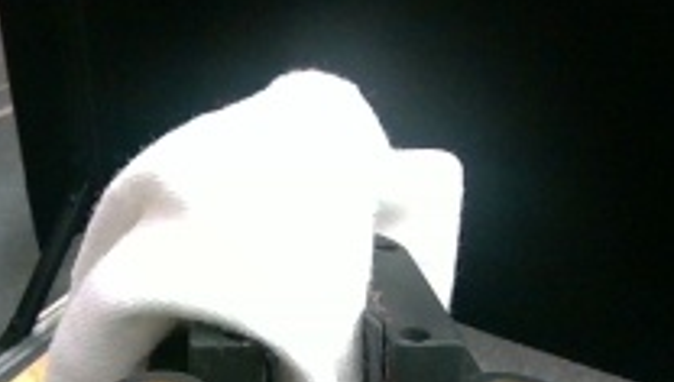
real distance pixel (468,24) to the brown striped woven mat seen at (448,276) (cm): can't see any brown striped woven mat
sensor-to-pixel (503,270) distance (cm): 110.5
cloth visible: yes
